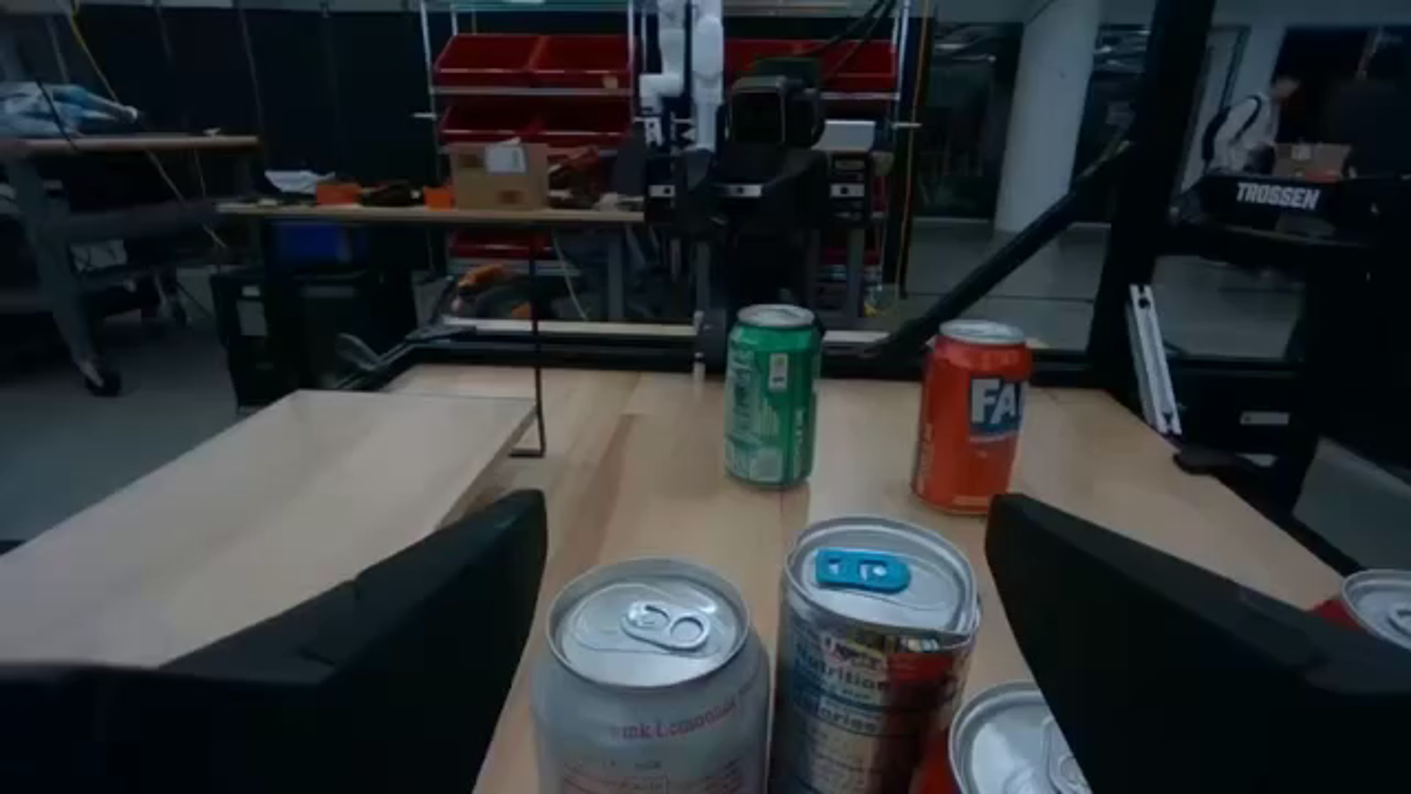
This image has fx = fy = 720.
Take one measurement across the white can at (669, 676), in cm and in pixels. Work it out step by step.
Actual span ~ 6.2 cm
Endpoints: (534, 676), (768, 676)
Apparent span = 768 - 534 = 234 px
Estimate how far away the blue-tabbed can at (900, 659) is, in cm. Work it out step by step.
Actual span ~ 4.8 cm
Endpoints: (779, 652), (966, 663)
Apparent span = sqrt((966 - 779)**2 + (663 - 652)**2) = 187 px
Distance = focal length * actual span / apparent span = 720 * 4.8 / 187 = 18.5 cm
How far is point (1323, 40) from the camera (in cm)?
441.8
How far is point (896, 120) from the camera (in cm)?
402.5
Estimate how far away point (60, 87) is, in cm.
334.3
